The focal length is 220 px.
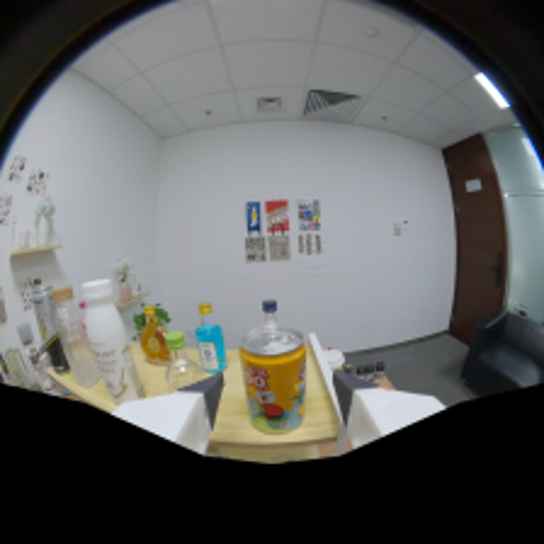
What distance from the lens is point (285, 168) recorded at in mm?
1869

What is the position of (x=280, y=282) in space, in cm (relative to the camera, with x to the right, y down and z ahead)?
(7.9, 8.9, 200.0)

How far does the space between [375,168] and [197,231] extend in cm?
194.5

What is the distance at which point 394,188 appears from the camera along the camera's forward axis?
1.884m

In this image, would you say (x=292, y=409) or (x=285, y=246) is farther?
(x=285, y=246)

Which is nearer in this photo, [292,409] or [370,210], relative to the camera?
[292,409]

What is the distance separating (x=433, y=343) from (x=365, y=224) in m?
1.771

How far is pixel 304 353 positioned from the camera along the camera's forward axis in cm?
15.8

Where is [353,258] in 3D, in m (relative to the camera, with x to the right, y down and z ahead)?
(0.795, -0.146, 1.975)

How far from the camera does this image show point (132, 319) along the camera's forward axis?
4.686ft

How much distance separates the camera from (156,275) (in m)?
1.910

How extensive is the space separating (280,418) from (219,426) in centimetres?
6.6

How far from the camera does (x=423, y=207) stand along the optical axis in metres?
1.905

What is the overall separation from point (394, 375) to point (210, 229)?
2286 mm

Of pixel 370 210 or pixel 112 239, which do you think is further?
pixel 370 210

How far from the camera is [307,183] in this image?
188.7 centimetres

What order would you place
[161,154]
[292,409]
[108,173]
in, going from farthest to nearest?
[161,154]
[108,173]
[292,409]

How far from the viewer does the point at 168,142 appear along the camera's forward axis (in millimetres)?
1813

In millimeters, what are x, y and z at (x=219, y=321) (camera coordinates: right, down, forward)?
(-524, 484, 2044)

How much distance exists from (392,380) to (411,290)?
3.385 feet

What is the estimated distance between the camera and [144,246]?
1.692 metres

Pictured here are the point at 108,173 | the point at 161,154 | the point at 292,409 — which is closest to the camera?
the point at 292,409

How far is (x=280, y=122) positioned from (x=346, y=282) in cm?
179.8
